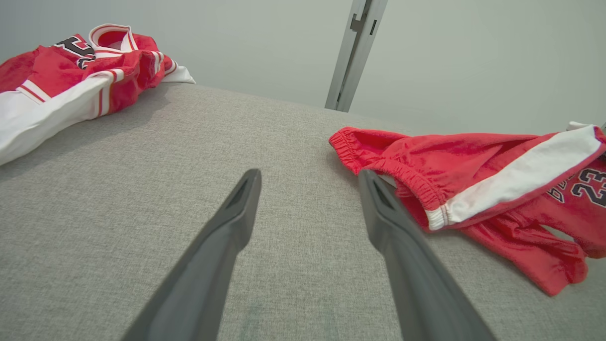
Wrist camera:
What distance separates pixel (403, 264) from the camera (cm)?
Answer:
6.7 cm
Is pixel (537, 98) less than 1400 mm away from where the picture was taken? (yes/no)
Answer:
yes
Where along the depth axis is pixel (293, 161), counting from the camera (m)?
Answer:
0.270 m
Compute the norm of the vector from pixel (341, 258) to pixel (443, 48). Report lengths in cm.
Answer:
69.2 cm
